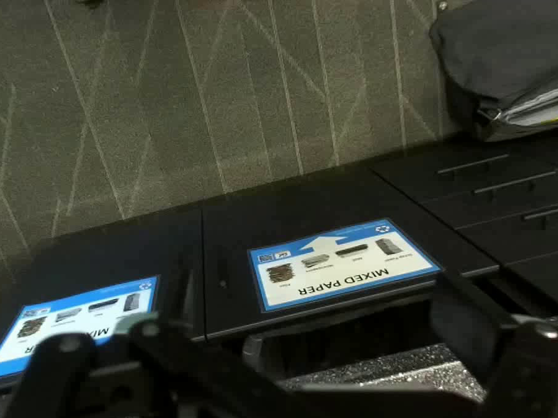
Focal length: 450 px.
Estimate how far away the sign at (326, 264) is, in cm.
78.8
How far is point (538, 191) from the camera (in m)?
0.851
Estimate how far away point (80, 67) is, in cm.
116.0
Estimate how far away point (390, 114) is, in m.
1.271
